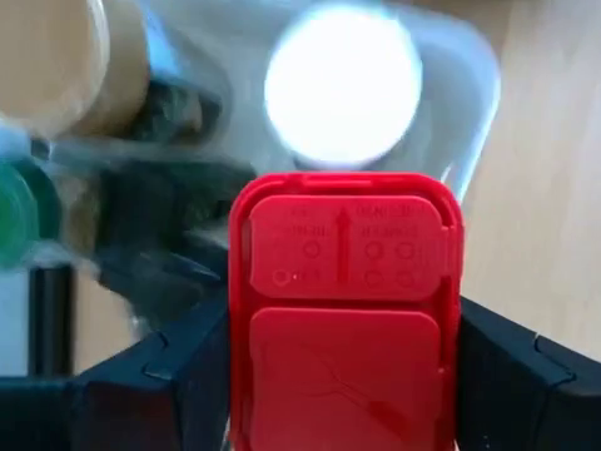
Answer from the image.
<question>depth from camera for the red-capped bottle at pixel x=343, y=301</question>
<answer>~7.8 centimetres</answer>
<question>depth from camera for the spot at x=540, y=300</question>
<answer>~22.4 centimetres</answer>
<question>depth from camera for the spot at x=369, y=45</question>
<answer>~11.4 centimetres</answer>
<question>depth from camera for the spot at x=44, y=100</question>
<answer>~12.8 centimetres</answer>
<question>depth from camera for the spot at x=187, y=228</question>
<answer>~16.6 centimetres</answer>
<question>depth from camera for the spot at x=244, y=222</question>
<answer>~8.0 centimetres</answer>
